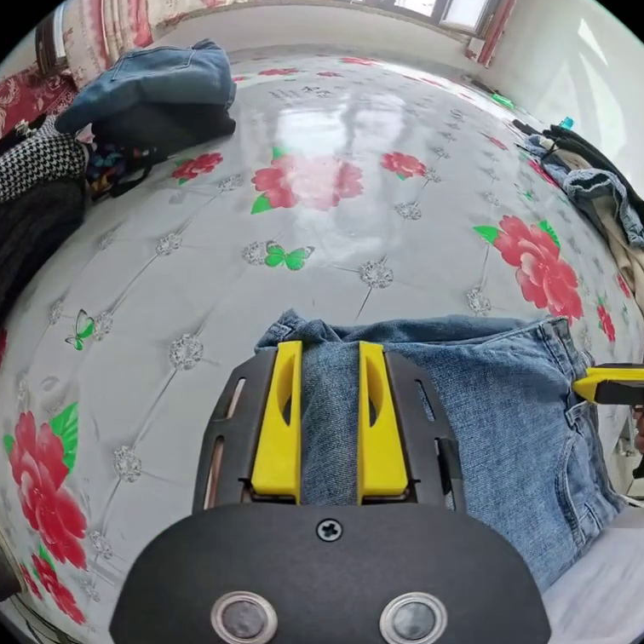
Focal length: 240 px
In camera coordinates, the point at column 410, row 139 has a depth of 41.4 cm.
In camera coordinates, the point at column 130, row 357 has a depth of 20.5 cm.
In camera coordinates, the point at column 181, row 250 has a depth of 26.1 cm.
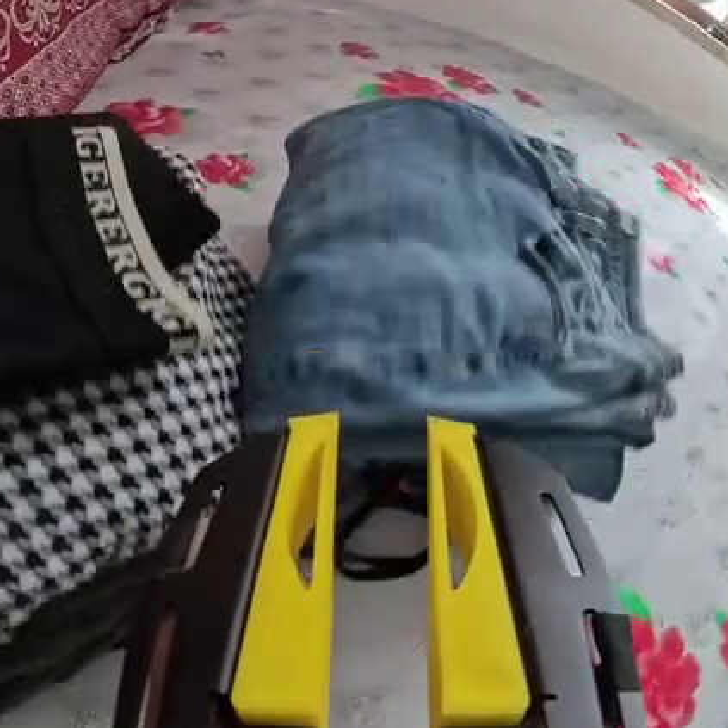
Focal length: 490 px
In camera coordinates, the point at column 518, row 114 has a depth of 108.3 cm.
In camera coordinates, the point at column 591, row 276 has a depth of 40.8 cm.
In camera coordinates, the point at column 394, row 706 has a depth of 33.0 cm.
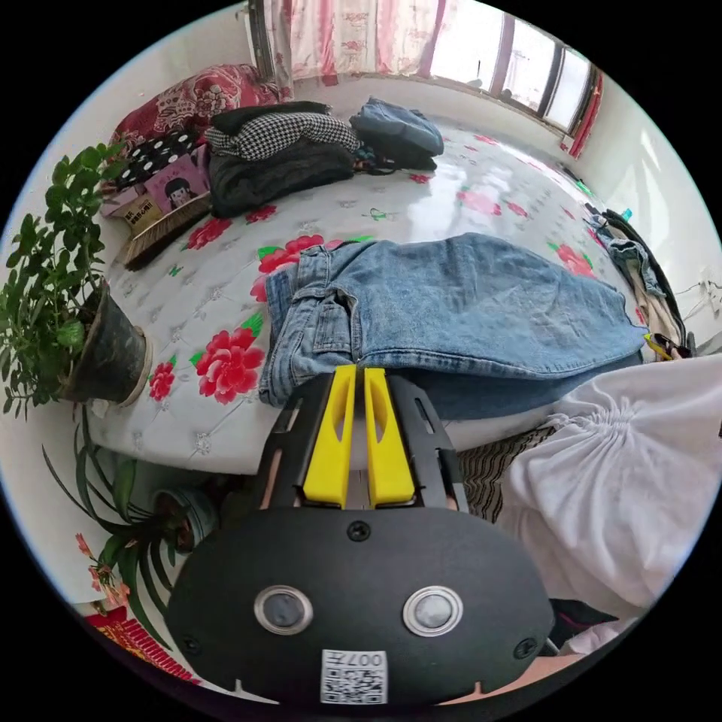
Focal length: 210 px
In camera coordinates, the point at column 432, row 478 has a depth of 6.4 cm.
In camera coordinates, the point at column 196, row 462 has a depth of 28.6 cm.
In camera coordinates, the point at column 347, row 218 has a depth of 44.1 cm.
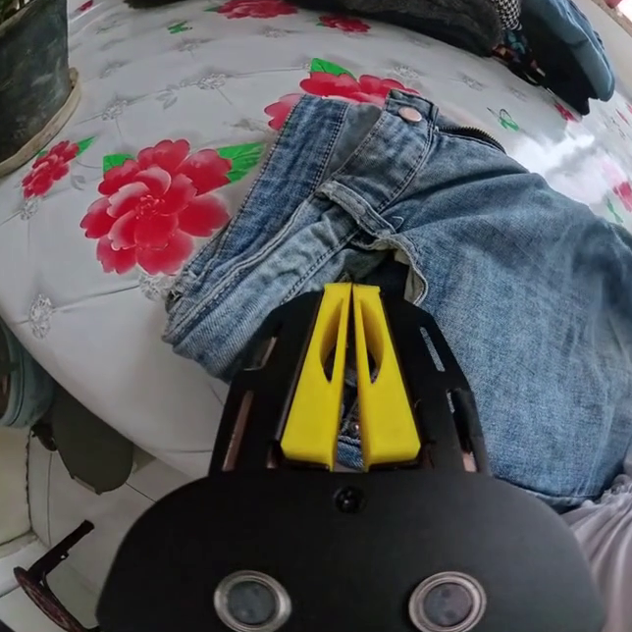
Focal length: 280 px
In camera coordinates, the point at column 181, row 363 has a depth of 18.1 cm.
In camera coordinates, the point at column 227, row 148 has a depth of 22.6 cm.
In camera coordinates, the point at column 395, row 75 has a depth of 27.3 cm.
